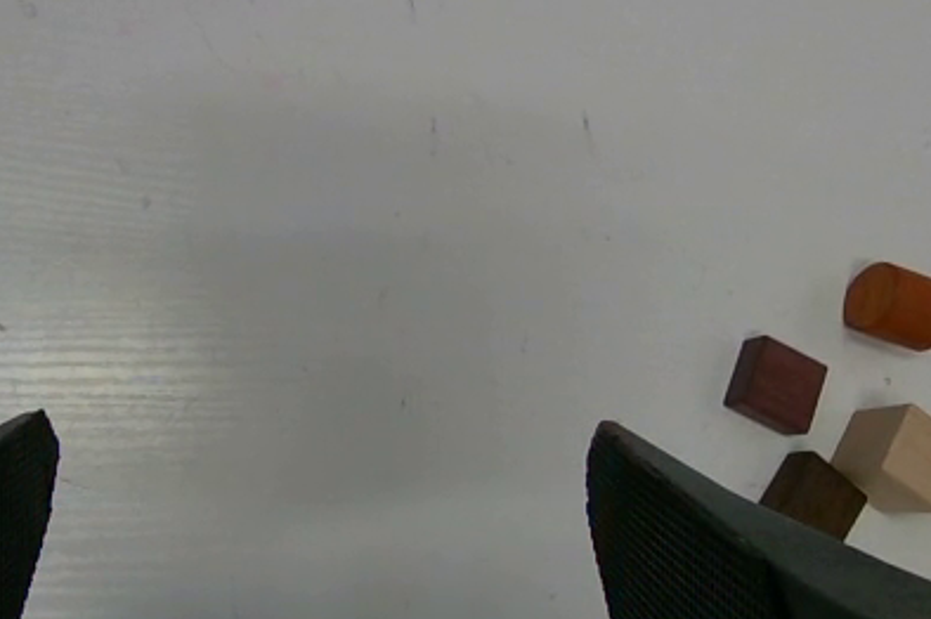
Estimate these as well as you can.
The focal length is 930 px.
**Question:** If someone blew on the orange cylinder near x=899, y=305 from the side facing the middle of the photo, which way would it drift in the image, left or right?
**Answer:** Right.

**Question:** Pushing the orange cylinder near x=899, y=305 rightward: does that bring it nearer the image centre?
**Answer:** No.

